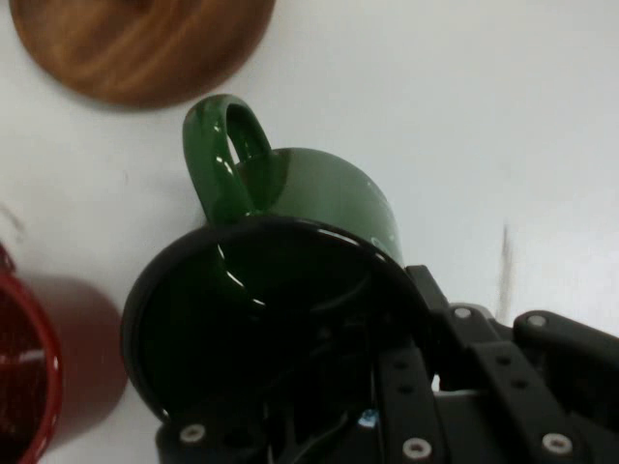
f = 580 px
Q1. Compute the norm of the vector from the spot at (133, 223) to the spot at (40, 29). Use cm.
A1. Between the spot at (133, 223) and the spot at (40, 29), the distance is 11.7 cm.

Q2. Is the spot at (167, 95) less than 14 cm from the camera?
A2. no

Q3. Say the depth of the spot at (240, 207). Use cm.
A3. The spot at (240, 207) sits 15.1 cm from the camera.

